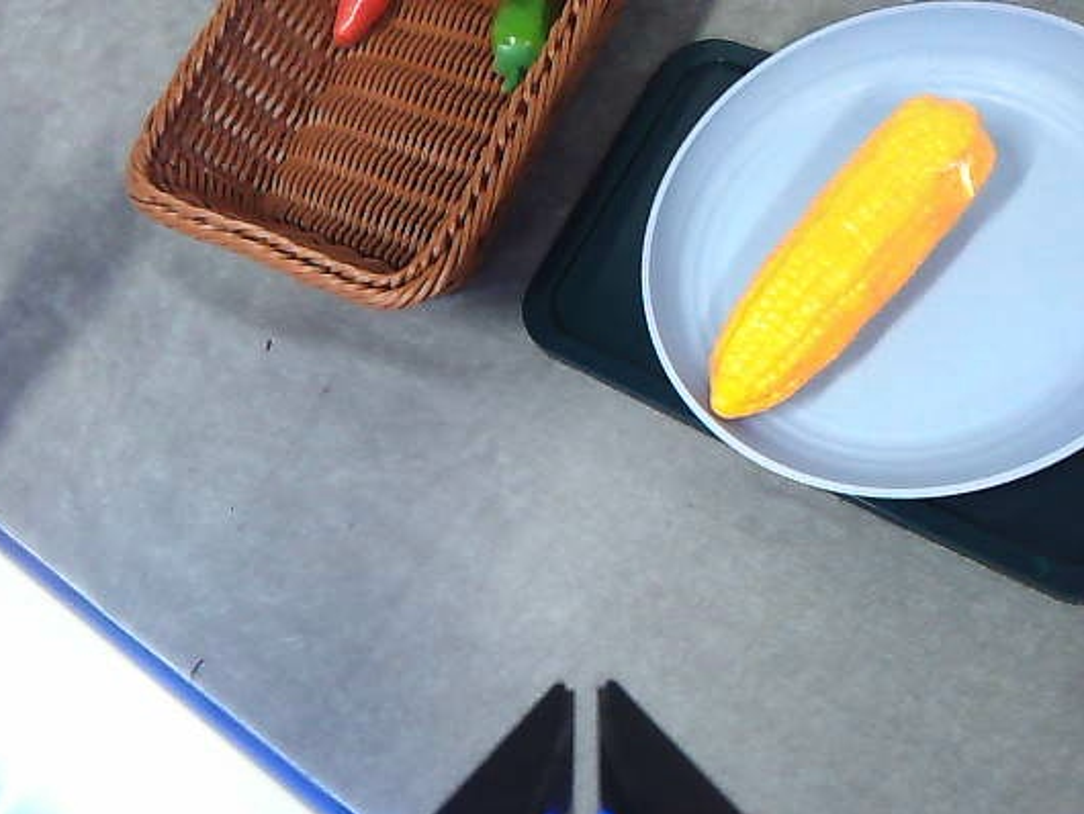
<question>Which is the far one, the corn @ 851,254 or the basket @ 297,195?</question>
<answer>basket</answer>
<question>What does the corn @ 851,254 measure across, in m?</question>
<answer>0.042</answer>
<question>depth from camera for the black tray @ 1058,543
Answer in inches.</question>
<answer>12.6</answer>
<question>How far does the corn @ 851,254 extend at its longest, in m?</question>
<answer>0.139</answer>
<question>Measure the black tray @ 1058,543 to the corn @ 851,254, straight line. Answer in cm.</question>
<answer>12.3</answer>
